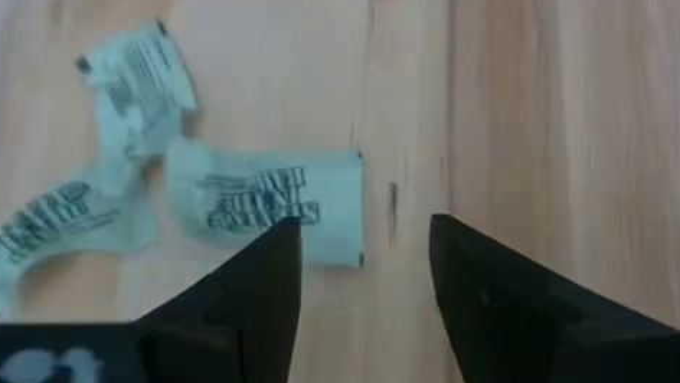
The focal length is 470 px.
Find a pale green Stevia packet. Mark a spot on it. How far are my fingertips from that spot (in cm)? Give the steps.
Where the fingertips would meet: at (371, 237), depth ≈ 11.0 cm
Pale green Stevia packet: at (235, 192), depth ≈ 13.7 cm
Ahead = object depth - fingertip depth = 13.7 - 11.0 = 2.7 cm
Right of the fingertips ≈ -3.7 cm
Down from the fingertips ≈ -0.8 cm
Total distance = √(ahead² + right² + down²) = √(2.7² + (-3.7)² + (-0.8)²) = 4.6 cm
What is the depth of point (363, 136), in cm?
14.4
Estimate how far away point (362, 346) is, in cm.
12.7
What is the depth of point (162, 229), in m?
0.143
